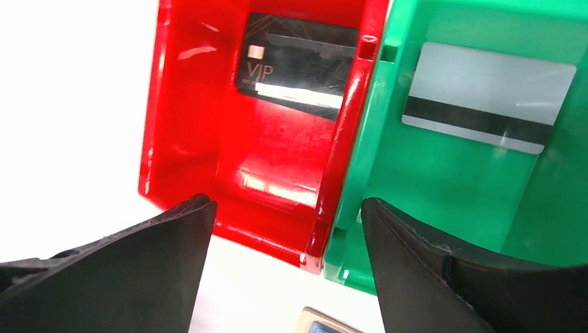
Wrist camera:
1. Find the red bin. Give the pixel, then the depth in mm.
(277, 159), 229 millimeters
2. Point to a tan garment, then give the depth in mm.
no tan garment visible
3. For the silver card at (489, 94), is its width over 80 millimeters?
no
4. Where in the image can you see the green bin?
(429, 180)
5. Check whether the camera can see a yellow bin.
no
